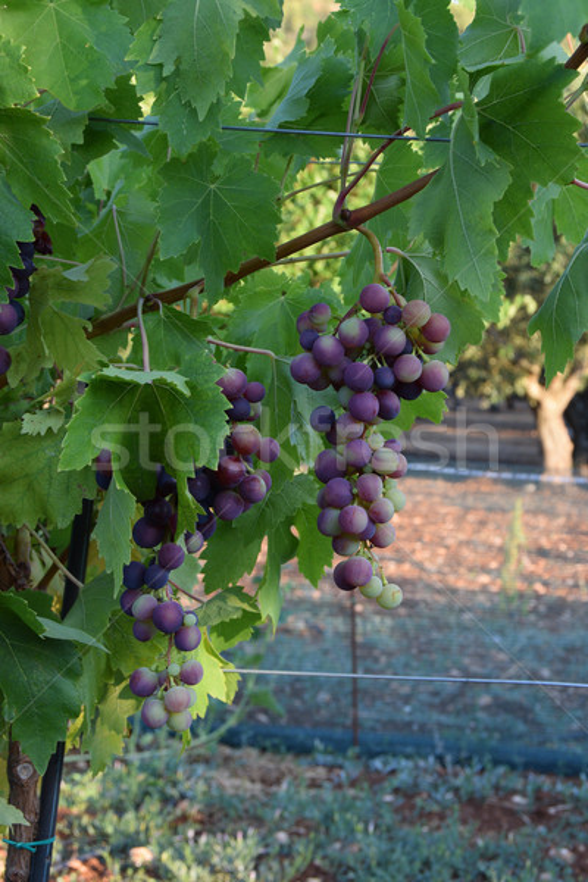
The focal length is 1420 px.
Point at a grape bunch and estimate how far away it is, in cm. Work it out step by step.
Pixel: (171, 550)
Edge pixels: (144, 723), (241, 371)
Span in the image = √((241 − 144)² + (723 − 371)²) = 365 px
True span ≈ 23.6 cm
Depth = focal length × true span / span in the image = 1420 × 23.6 / 365 = 91.8 cm
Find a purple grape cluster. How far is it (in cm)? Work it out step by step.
Pixel: (355, 434)
Edge pixels: (352, 590), (375, 284)
Span in the image = √((375 − 352)² + (590 − 284)²) = 307 px
True span ≈ 19.7 cm
Depth = focal length × true span / span in the image = 1420 × 19.7 / 307 = 91.1 cm
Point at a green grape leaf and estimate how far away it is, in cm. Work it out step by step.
Pixel: (463, 213)
Edge pixels: (459, 119), (474, 297)
Span in the image = √((474 − 459)² + (297 − 119)²) = 179 px
True span ≈ 11.1 cm
Depth = focal length × true span / span in the image = 1420 × 11.1 / 179 = 88.1 cm
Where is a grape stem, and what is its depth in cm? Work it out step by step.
Pixel: (53, 557)
Edge pixels: (24, 524), (81, 588)
Span in the image = √((81 − 24)² + (588 − 524)²) = 86 px
True span ≈ 6.6 cm
Depth = focal length × true span / span in the image = 1420 × 6.6 / 86 = 109.0 cm
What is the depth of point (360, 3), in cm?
87.6
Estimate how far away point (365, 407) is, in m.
0.891
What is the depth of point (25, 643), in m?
0.986
